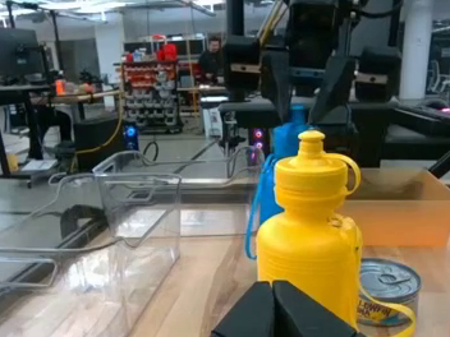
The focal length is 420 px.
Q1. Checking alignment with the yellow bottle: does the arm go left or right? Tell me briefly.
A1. Confirmed: right.

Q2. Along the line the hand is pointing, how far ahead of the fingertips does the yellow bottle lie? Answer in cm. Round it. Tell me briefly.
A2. Close to 14 cm.

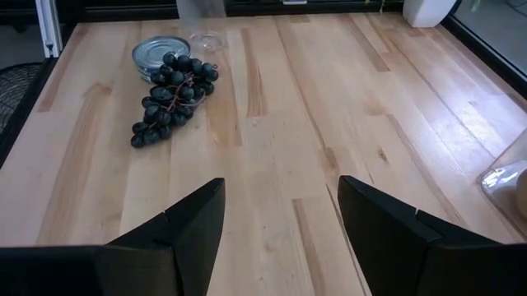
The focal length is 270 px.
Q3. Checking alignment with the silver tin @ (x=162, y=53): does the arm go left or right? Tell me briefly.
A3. Confirmed: left.

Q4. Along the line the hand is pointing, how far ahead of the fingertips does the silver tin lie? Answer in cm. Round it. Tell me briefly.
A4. Close to 32 cm.

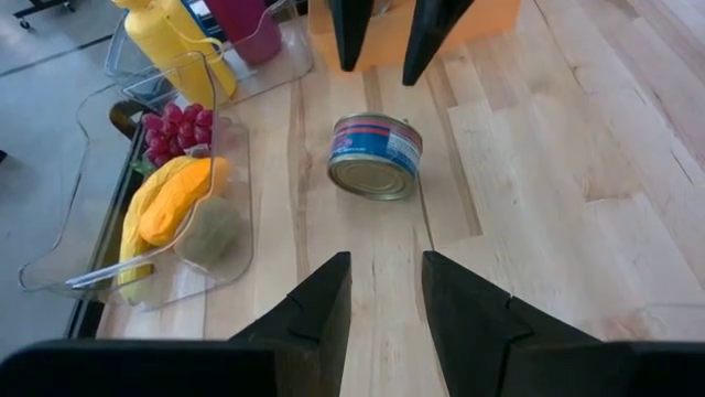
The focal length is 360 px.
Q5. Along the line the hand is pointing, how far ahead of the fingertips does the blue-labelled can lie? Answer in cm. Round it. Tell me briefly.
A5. Close to 19 cm.

